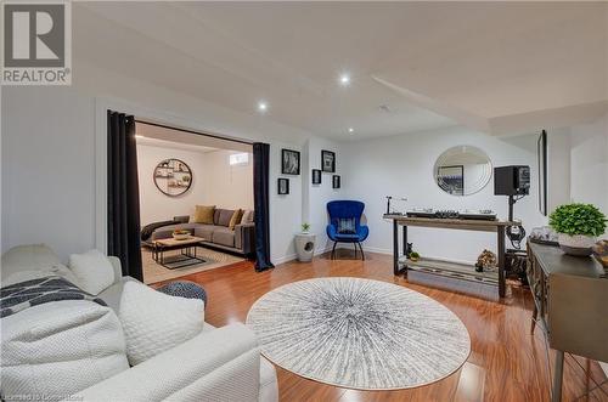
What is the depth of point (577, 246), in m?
1.537
